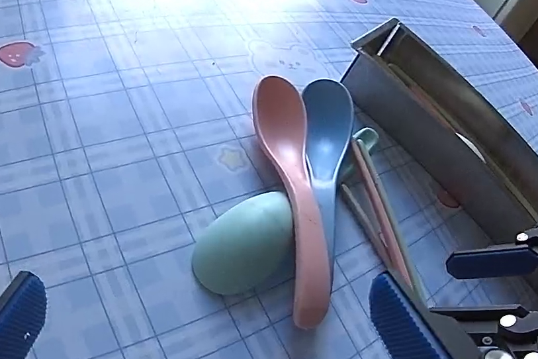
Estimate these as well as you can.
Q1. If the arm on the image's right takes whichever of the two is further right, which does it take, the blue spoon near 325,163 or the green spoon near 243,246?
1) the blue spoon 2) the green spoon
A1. 1)

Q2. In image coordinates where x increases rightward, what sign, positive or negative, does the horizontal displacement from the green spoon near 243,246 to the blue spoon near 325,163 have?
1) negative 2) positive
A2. 2)

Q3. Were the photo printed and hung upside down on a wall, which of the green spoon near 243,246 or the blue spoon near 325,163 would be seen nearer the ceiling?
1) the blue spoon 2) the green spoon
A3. 2)

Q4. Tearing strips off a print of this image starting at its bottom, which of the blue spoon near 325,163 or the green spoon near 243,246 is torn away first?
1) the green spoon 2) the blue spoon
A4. 1)

